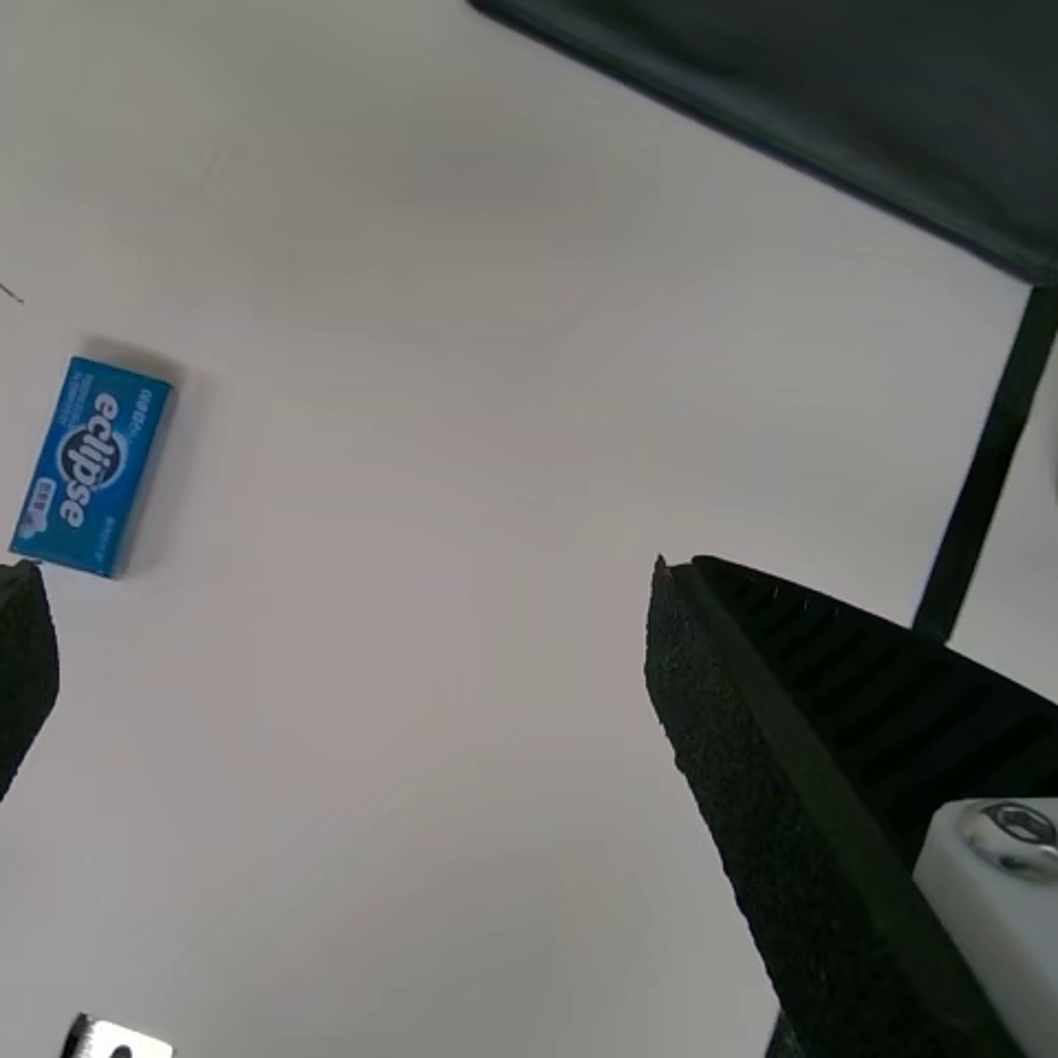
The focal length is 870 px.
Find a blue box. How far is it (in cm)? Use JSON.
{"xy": [106, 419], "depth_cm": 32.2}
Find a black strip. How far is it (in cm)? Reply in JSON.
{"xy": [977, 501], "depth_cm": 37.9}
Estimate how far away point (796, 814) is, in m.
0.072
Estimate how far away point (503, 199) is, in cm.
36.9
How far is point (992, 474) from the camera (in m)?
0.381
